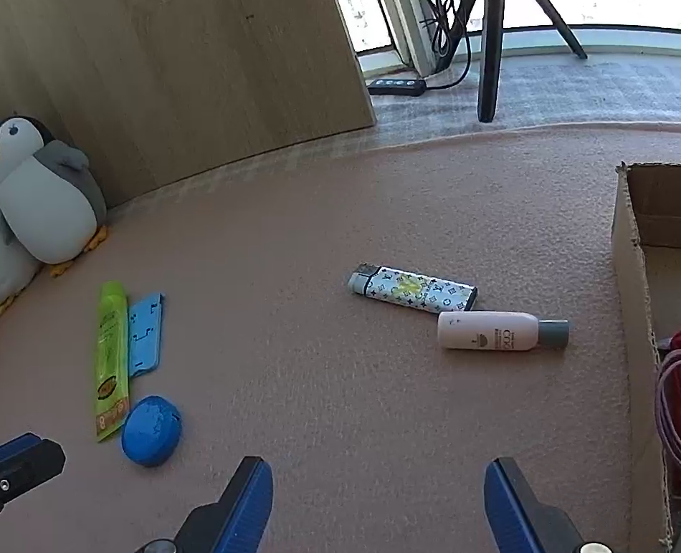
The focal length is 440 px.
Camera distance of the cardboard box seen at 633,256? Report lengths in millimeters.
177 millimeters.
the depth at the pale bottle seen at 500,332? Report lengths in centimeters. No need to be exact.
22 centimeters.
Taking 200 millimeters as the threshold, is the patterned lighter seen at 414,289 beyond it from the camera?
Yes.
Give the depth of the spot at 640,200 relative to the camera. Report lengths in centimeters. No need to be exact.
22 centimeters.
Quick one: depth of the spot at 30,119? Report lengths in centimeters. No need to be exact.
43 centimeters.
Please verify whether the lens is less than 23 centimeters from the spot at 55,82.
No.
